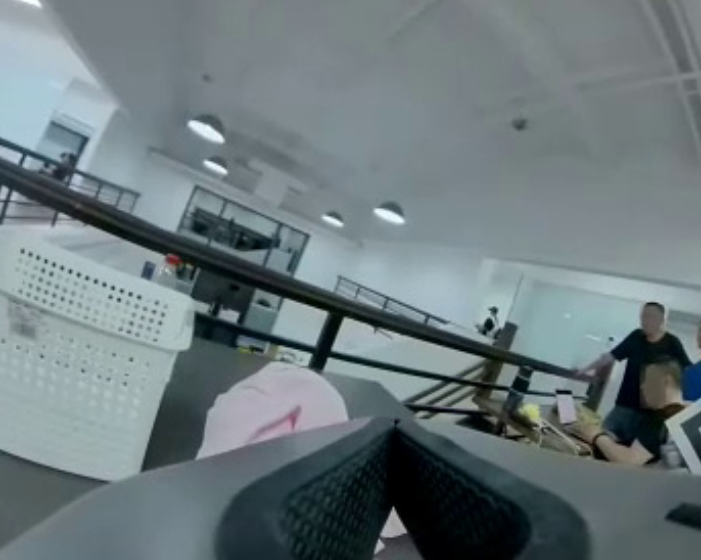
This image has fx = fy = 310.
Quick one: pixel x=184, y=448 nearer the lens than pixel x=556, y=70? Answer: Yes.
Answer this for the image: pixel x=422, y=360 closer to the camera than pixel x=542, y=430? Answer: No.
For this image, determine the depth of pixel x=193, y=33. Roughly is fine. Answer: 3.4 metres.
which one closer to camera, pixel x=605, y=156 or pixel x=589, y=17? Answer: Pixel x=589, y=17.
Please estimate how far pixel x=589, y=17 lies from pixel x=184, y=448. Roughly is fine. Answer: 3.4 metres.
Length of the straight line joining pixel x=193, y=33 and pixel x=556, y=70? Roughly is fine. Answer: 4.5 metres.
